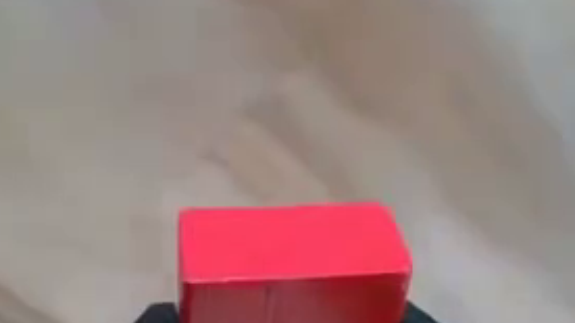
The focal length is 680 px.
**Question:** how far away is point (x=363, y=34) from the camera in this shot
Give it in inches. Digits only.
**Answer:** 5.7

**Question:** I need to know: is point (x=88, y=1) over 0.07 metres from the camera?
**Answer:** Yes

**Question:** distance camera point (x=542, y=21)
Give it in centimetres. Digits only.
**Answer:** 15.6

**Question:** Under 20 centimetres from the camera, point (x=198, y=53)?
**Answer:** Yes

